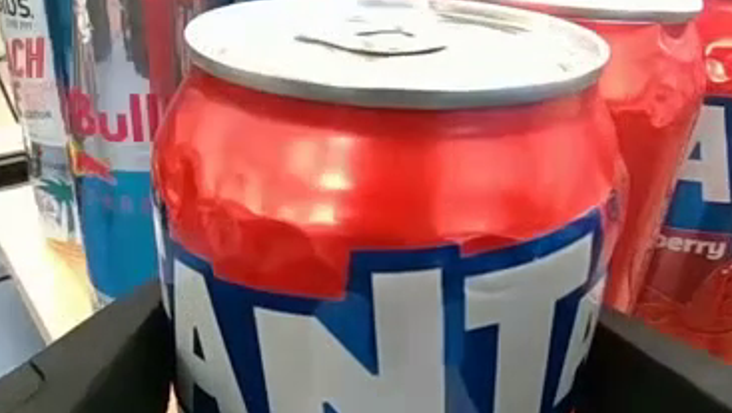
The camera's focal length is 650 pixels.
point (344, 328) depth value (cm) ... 8
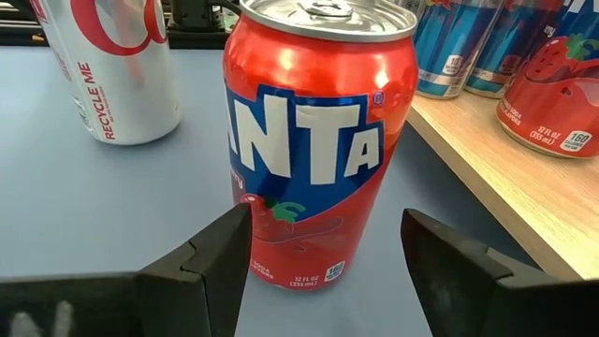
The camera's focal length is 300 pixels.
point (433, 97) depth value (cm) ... 23
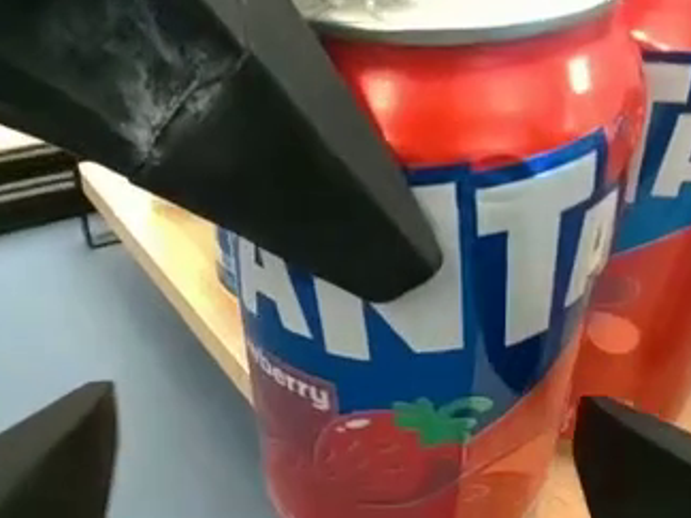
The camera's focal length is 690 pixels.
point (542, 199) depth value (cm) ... 9
